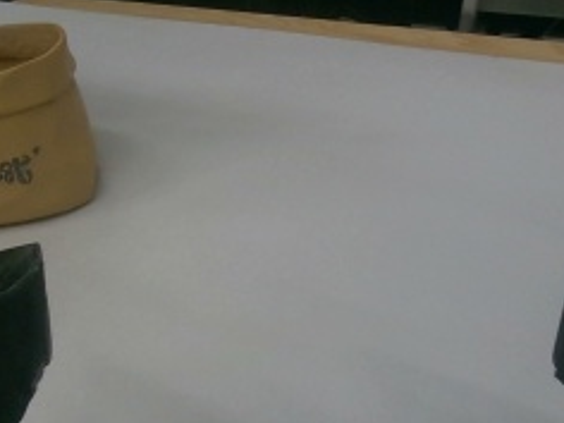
The camera sees point [137, 414] at a depth of 16.6 cm.
Of point [558, 101] and the pot at [3, 130], the more distant from the viewpoint is point [558, 101].
In this image, the depth of point [510, 194] is roughly 25.3 cm.
Between point [58, 130] and point [233, 378], the one more in the foreground is point [233, 378].
The distance between the lens and point [340, 412] is 16.5 cm.
From the viewpoint of this photo, point [244, 405] is 16.8 cm away.
Measured point to point, the pot at [3, 130] and point [510, 194] are 23.2 cm apart.
Straight-line distance, point [244, 405] to point [58, 130]: 15.1 cm.
